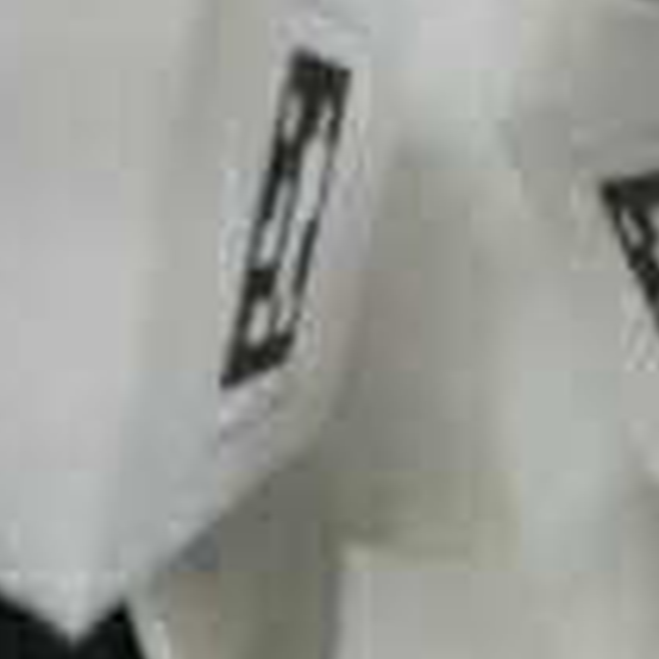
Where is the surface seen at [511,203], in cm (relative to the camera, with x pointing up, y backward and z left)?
(1.1, -15.2, -2.8)

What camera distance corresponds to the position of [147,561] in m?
0.09

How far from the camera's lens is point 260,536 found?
160 millimetres

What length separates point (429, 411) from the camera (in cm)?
15.7

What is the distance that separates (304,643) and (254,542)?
12mm

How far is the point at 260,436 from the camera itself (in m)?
0.11

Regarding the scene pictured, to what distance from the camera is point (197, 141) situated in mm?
76

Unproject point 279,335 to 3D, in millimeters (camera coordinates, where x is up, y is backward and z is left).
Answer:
(0, -108, 5)

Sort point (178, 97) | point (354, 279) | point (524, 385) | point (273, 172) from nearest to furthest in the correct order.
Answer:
point (178, 97)
point (273, 172)
point (354, 279)
point (524, 385)

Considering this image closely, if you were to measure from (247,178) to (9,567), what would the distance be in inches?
1.04

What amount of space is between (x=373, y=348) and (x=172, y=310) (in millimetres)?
81

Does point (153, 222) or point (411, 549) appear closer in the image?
point (153, 222)

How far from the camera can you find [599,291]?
12.2 cm

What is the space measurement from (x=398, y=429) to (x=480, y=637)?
3.6cm

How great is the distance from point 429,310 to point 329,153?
51 millimetres

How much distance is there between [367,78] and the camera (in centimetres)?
11.4

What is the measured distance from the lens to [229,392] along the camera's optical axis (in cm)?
9.7

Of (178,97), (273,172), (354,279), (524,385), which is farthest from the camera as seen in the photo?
(524,385)

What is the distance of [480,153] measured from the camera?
0.15m

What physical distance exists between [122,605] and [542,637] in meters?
0.08

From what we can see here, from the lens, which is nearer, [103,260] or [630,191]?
[103,260]

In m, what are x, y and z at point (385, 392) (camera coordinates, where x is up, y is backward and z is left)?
(-0.006, -0.157, -0.009)
